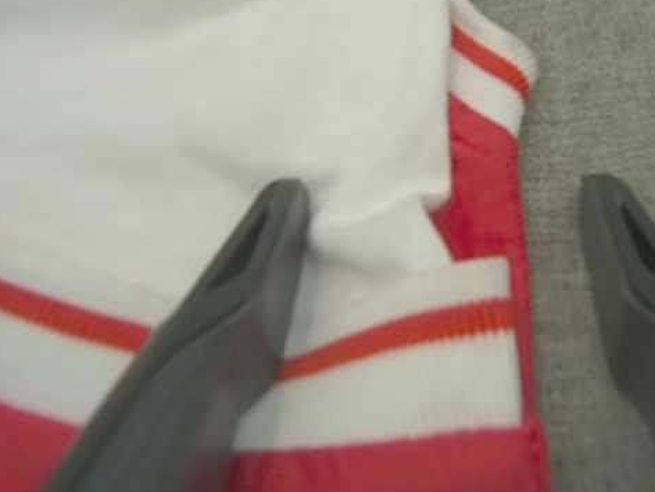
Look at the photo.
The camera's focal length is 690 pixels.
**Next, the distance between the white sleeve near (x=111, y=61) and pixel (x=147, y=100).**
0.6 inches

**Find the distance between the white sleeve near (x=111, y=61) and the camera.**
4.9 inches

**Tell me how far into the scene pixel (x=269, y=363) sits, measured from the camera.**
3.6 inches

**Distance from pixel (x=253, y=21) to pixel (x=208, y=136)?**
1.0 inches

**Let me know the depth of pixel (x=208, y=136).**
4.4 inches

